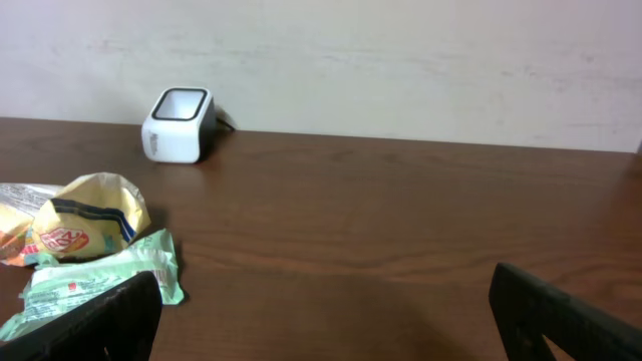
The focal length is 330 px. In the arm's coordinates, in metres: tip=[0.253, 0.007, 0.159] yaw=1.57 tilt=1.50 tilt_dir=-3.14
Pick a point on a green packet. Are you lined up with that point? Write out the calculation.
Green packet: pixel (67, 284)
Going straight down, the gripper lands: below the image
Offset right in the image ≈ -0.199 m
Offset up in the image ≈ 0.118 m
Image right, in the arm's axes = (cos(yaw), sin(yaw)) = (cos(1.57), sin(1.57)) = (0.001, 1.000)
Image up, in the arm's axes = (-sin(yaw), cos(yaw)) = (-1.000, 0.001)
Move = offset right · image right + offset up · image up = -0.199 · (0.001, 1.000) + 0.118 · (-1.000, 0.001) = (-0.118, -0.199) m
Target = tip + move = (0.253, 0.007) + (-0.118, -0.199) = (0.135, -0.192) m
Distance to move = √((-0.118)² + (-0.199)²) = 0.231 m
Lined up (within 0.02 m)? 0.231 ≥ 0.02, so no
